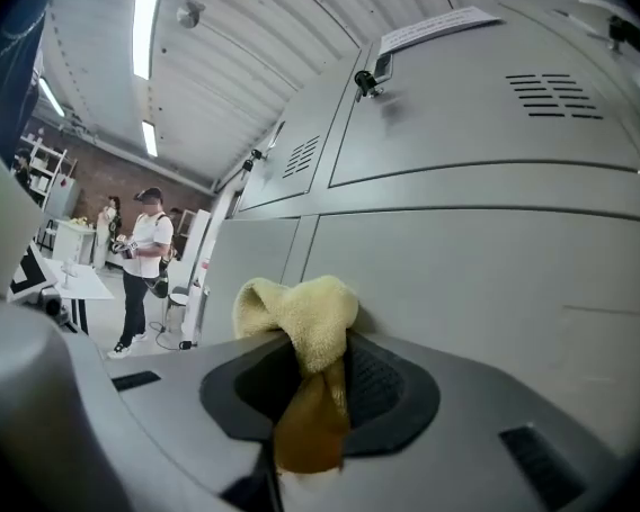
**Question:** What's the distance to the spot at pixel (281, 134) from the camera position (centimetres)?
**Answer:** 34.6 cm

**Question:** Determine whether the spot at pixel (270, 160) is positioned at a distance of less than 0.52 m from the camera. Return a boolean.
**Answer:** true

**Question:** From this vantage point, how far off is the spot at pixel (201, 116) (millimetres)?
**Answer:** 1684 mm

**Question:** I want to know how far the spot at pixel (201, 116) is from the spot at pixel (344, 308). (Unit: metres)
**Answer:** 3.078 m

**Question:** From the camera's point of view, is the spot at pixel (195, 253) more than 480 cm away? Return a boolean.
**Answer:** false

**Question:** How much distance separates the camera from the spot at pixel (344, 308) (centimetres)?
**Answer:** 10.1 cm

